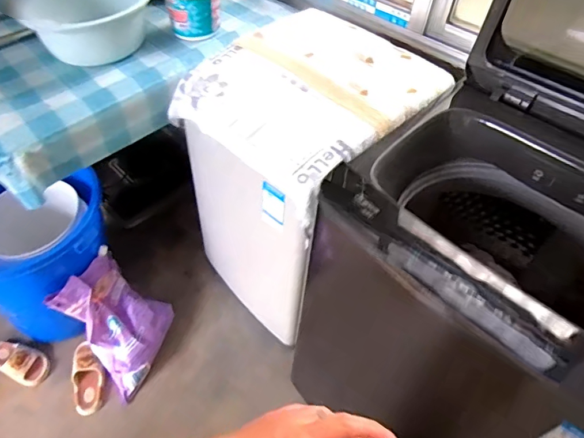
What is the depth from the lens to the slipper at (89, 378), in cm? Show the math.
Edge pixels: (87, 341), (87, 415)
Physical size across the line of sight ≈ 23.4 cm
Size in the image = 415 - 341 = 74 px
Focal length ≈ 440 px
Distance from the camera = focal length · physical size / size in the image = 440 · 23.4 / 74 = 139.1 cm
